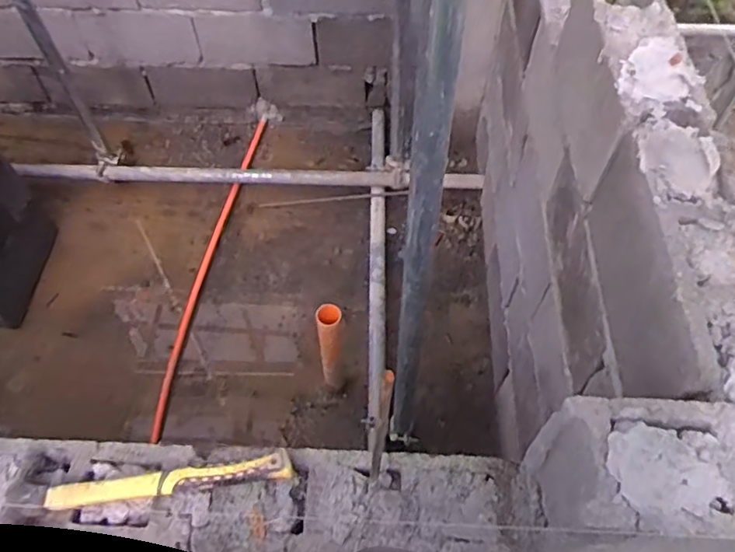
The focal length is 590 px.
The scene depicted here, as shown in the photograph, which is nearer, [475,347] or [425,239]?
[425,239]

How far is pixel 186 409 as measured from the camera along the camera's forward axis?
63.01 inches

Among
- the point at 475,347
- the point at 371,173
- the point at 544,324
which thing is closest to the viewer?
the point at 544,324

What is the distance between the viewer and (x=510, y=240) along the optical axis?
1.511 metres

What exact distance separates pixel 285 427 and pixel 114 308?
680 mm

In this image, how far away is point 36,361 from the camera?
1.701 metres

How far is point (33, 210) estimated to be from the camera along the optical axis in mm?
1811

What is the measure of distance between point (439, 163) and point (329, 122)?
5.080 feet

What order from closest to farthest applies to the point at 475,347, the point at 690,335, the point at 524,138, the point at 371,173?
1. the point at 690,335
2. the point at 524,138
3. the point at 475,347
4. the point at 371,173

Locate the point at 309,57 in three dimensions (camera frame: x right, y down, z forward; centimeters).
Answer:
(-19.7, -74.0, 201.1)

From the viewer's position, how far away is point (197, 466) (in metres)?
0.709

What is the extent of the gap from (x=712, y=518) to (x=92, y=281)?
181.7 centimetres

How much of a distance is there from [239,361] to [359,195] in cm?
68.1

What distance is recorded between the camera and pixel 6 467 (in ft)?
2.369

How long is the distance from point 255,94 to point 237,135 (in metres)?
0.195

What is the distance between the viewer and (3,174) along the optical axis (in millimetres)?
1699

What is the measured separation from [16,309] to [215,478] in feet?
4.710

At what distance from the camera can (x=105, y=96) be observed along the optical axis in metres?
2.042

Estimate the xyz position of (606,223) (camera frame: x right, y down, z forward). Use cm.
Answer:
(34.5, -7.6, 85.4)

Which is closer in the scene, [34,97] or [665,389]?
[665,389]

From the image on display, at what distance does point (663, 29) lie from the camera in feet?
2.939

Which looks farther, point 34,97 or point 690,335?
point 34,97

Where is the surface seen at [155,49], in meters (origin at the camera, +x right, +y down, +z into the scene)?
(-0.727, -0.775, 2.027)
